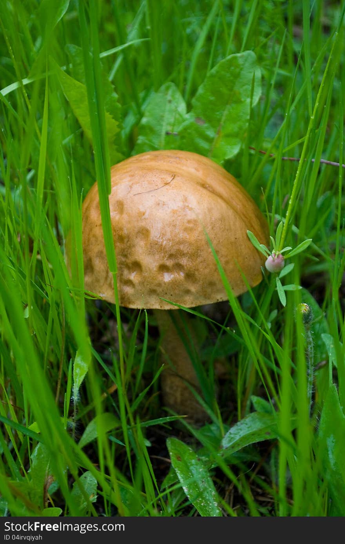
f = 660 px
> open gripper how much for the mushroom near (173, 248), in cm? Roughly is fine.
7
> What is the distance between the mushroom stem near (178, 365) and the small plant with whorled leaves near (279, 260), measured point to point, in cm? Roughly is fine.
10
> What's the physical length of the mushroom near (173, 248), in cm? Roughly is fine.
11
